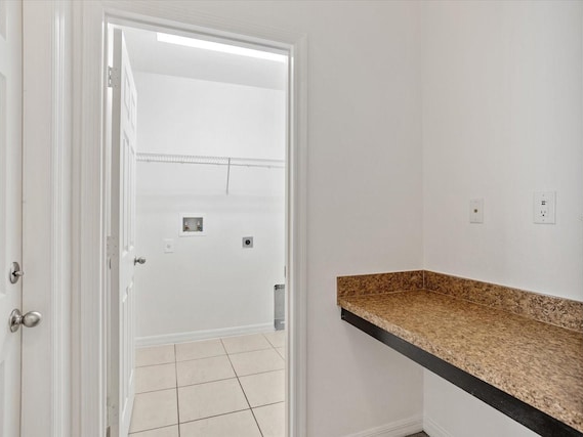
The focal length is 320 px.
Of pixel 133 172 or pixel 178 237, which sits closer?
pixel 133 172

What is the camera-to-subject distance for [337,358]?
1.60 m

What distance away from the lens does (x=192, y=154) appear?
3140 mm

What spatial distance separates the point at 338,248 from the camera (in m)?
1.60

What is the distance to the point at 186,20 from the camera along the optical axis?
4.43 feet

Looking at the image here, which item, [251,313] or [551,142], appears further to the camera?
[251,313]

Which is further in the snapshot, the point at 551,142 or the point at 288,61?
the point at 288,61

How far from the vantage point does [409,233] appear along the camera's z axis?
177 centimetres

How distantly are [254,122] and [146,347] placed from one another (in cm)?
240

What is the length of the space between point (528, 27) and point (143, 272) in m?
3.08

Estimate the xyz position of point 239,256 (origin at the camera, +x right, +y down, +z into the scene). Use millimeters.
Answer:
(-533, 386, 3298)

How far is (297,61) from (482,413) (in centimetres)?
180

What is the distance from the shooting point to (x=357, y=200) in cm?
164

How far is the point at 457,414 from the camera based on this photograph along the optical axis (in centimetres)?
157

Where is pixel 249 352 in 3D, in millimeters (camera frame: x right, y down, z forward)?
(-371, 1182, 2852)

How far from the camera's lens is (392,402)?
172 cm

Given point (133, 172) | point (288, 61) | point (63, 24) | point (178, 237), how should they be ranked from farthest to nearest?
point (178, 237) → point (133, 172) → point (288, 61) → point (63, 24)

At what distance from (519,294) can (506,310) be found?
94 mm

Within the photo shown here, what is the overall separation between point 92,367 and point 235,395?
3.88 feet

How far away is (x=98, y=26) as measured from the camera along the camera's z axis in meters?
1.23

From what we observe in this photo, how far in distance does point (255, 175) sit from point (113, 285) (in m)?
2.18

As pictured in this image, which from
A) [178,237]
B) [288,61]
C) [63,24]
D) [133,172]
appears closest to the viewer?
[63,24]

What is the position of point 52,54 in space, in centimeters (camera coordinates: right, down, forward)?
(-79, -54, 107)
